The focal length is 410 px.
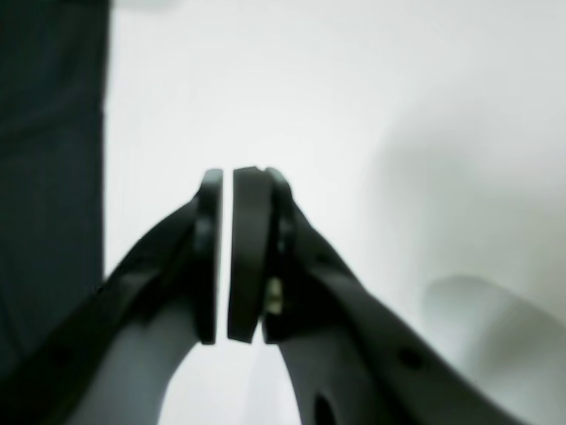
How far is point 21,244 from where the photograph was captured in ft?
1.080

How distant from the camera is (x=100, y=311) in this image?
0.067 meters

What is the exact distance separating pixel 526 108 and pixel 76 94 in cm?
30.4

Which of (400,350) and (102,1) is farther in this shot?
(102,1)

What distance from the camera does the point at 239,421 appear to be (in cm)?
21.4

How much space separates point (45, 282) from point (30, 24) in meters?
0.240

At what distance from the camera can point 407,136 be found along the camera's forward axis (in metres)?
0.193

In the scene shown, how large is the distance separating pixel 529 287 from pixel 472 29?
11.1cm

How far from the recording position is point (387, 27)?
20.4 centimetres

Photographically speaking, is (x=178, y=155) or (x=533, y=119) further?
(x=178, y=155)

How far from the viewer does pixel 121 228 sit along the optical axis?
0.898 feet

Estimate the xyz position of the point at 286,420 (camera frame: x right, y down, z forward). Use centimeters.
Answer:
(0.1, 10.5, 20.2)

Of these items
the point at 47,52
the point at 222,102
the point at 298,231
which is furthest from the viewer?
the point at 47,52

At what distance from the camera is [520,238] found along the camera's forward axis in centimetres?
16.9

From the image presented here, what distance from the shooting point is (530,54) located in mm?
175

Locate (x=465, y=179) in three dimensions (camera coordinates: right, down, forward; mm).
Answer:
(77, -14, 180)

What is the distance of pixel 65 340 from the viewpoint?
0.061 meters

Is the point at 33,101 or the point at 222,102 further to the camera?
the point at 33,101

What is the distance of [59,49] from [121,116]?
0.359ft

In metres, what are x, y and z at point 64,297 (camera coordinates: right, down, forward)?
(-0.169, 0.065, 0.294)

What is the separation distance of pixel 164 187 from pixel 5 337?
217 millimetres

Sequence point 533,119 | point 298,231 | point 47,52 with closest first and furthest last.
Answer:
point 298,231, point 533,119, point 47,52

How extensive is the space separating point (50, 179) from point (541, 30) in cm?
33.1
